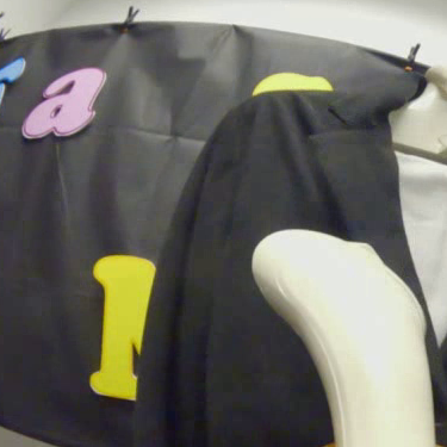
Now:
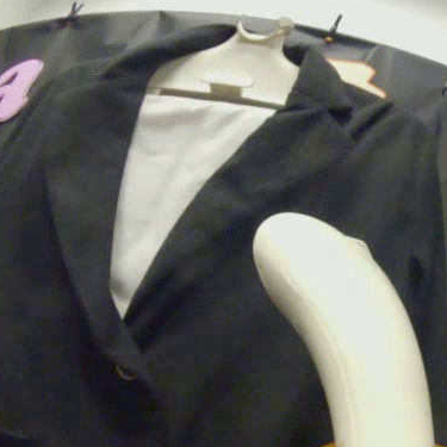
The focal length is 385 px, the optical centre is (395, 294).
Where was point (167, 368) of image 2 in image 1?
out of view
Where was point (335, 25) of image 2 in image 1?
[412, 54]
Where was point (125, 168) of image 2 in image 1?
[398, 222]
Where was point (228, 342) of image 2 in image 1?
out of view
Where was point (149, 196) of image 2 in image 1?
[431, 252]
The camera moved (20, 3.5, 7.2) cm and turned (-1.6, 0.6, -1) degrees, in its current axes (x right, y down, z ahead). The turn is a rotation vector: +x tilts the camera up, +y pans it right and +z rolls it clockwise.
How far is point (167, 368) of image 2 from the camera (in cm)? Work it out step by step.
Same point in image 1: out of view, so can't triangulate
Depth by eye ≈ 21.6 cm
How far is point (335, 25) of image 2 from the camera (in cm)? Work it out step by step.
Same point in image 1: (412, 54)
Lens distortion: too large to triangulate
Depth by eye ≈ 74.3 cm
